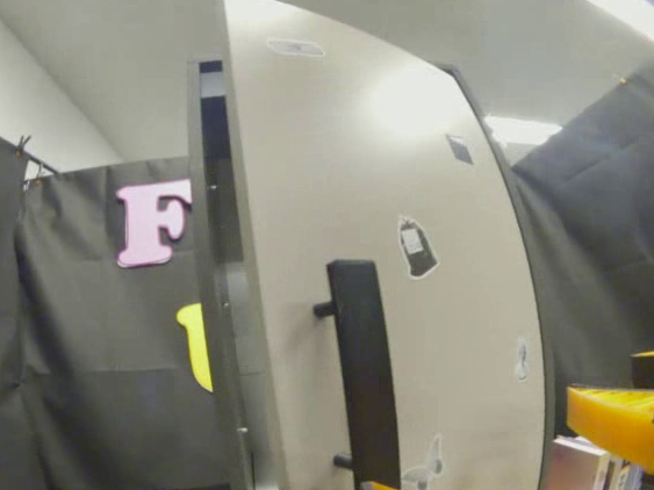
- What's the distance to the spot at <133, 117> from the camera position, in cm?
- Maybe 278.6 centimeters.
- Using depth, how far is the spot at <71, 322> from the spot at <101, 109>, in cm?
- roughly 258.2 centimeters
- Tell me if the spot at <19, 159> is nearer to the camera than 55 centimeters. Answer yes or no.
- no
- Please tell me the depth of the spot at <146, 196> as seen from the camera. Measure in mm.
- Close to 1253 millimeters.
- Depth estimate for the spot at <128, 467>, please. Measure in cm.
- 75.4 centimeters.
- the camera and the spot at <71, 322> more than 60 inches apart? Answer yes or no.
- no
